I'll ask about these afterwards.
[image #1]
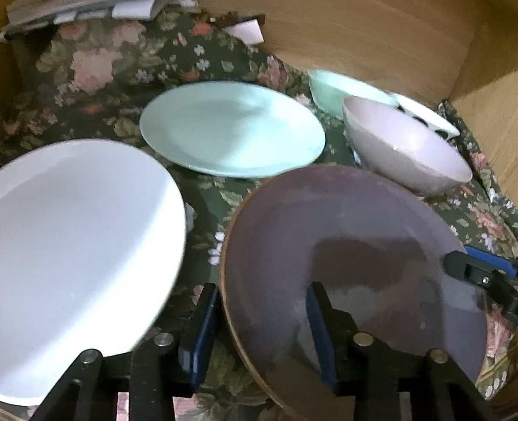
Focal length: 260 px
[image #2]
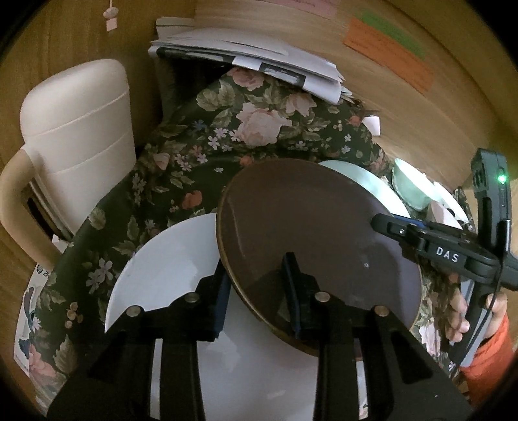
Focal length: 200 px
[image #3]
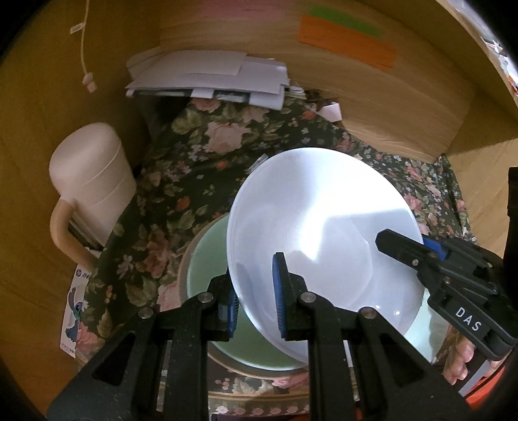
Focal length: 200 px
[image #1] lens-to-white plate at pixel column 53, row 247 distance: 127 mm
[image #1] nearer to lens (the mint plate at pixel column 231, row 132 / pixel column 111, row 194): pixel column 111, row 194
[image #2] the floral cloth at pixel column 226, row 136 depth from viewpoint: 215 mm
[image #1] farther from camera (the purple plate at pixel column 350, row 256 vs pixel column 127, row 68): pixel column 127, row 68
